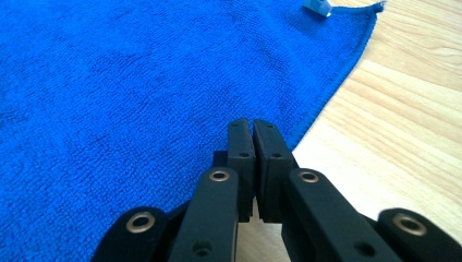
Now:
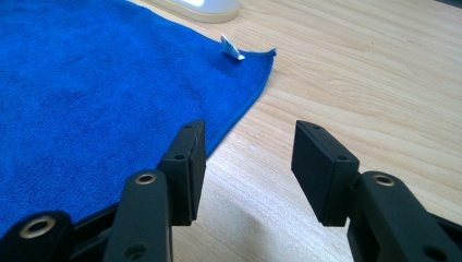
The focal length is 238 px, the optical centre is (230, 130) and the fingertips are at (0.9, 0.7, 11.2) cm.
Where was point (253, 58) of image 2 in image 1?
[344, 15]
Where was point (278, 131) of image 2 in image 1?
[368, 117]
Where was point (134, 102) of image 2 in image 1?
[198, 68]
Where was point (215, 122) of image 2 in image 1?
[303, 101]
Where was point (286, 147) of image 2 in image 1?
[380, 140]
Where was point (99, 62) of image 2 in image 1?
[152, 16]
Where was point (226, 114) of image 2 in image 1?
[315, 90]
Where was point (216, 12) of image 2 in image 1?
out of view
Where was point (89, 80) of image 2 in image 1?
[143, 39]
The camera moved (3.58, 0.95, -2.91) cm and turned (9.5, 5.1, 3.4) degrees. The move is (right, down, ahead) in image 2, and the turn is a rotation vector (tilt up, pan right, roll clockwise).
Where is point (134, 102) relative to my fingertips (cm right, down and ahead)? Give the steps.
Same point in image 1: (198, 68)
Lens distortion: small
With the camera's turn undone = (198, 68) rotated by (-9.5, -5.1, -3.4) degrees = (175, 111)
Parallax in x = 175 - 134 = 41 px
Pixels from centre = 175 - 230 = -55 px
Depth = (focal length * move right - pixels from centre * move ahead) / parallax = (238 * 3.58 - (-55) * (-2.91)) / 41 = (852.04 - 160.05) / 41 = 691.99 / 41 = 16.9 cm
Right of the camera = (x - centre x) * depth / focal length = (134 - 230) * 16.9 / 238 = -6.8 cm
Down from the camera = (y - centre y) * depth / focal length = (102 - 130) * 16.9 / 238 = -2.0 cm
From the fingertips = (right, down, depth) - fingertips = (-6.8, -2.0, 16.9) - (0.9, 0.7, 11.2) = (-7.7, -2.7, 5.7) cm
If I closed now, would that point be between the fingertips? no
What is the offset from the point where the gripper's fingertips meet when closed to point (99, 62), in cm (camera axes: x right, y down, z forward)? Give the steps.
Same point in image 1: (152, 16)
Lens distortion: small
With the camera's turn undone = (152, 16) rotated by (-9.5, -5.1, -3.4) degrees = (128, 64)
Parallax in x = 128 - 99 = 29 px
Pixels from centre = 128 - 230 = -102 px
Depth = (focal length * move right - pixels from centre * move ahead) / parallax = (238 * 3.58 - (-102) * (-2.91)) / 29 = (852.04 - 296.82) / 29 = 555.22 / 29 = 19.1 cm
Right of the camera = (x - centre x) * depth / focal length = (99 - 230) * 19.1 / 238 = -10.5 cm
Down from the camera = (y - centre y) * depth / focal length = (62 - 130) * 19.1 / 238 = -5.5 cm
From the fingertips = (right, down, depth) - fingertips = (-10.5, -5.5, 19.1) - (0.9, 0.7, 11.2) = (-11.4, -6.2, 7.9) cm
If I closed now, would that point be between the fingertips? no
